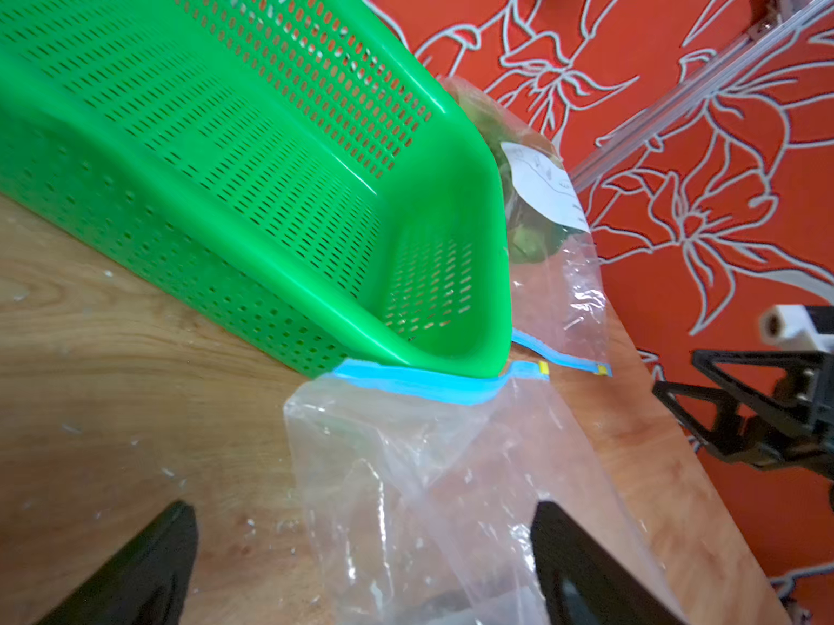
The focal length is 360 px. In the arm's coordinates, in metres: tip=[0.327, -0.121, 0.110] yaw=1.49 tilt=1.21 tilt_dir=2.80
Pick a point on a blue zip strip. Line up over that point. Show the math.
Blue zip strip: pixel (567, 361)
Where the gripper would land: (244, 556)
Error right in the image ≈ 0.328 m
Error up in the image ≈ 0.192 m
Image right, in the arm's axes = (cos(yaw), sin(yaw)) = (cos(1.49), sin(1.49)) = (0.081, 0.997)
Image up, in the arm's axes = (-sin(yaw), cos(yaw)) = (-0.997, 0.081)
Move = error right · image right + error up · image up = 0.328 · (0.081, 0.997) + 0.192 · (-0.997, 0.081) = (-0.165, 0.343) m
Target = tip + move = (0.327, -0.121) + (-0.165, 0.343) = (0.162, 0.222) m
Length of the move = √((-0.165)² + 0.343²) = 0.381 m
Lined up to begin with (within 0.02 m)? 0.381 ≥ 0.02, so no
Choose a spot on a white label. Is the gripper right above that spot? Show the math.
White label: pixel (541, 183)
Where the gripper would land: (244, 556)
Error right in the image ≈ 0.227 m
Error up in the image ≈ 0.324 m
Image right, in the arm's axes = (cos(yaw), sin(yaw)) = (cos(1.49), sin(1.49)) = (0.081, 0.997)
Image up, in the arm's axes = (-sin(yaw), cos(yaw)) = (-0.997, 0.081)
Move = error right · image right + error up · image up = 0.227 · (0.081, 0.997) + 0.324 · (-0.997, 0.081) = (-0.305, 0.253) m
Target = tip + move = (0.327, -0.121) + (-0.305, 0.253) = (0.022, 0.132) m
Length of the move = √((-0.305)² + 0.253²) = 0.396 m
Lined up (within 0.02 m)? 0.396 ≥ 0.02, so no
